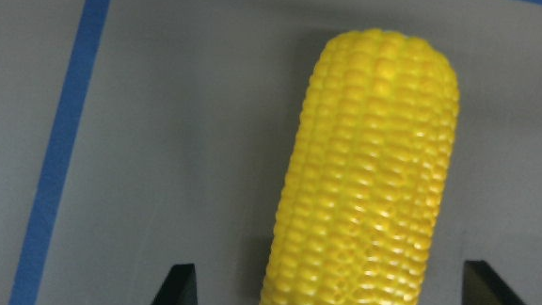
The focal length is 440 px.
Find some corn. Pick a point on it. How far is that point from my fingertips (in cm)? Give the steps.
Where the fingertips would meet: pixel (325, 272), depth: about 16.0 cm
Corn: pixel (358, 206), depth: about 12.6 cm
Ahead = object depth - fingertip depth = 12.6 - 16.0 = -3.4 cm
Right of the fingertips: about 0.7 cm
Down from the fingertips: about -3.2 cm
Distance = sqrt(ahead^2 + right^2 + down^2) = sqrt((-3.4)^2 + 0.7^2 + (-3.2)^2) = 4.7 cm
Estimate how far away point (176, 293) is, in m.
0.12
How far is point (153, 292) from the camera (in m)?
0.16
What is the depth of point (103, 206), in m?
0.17
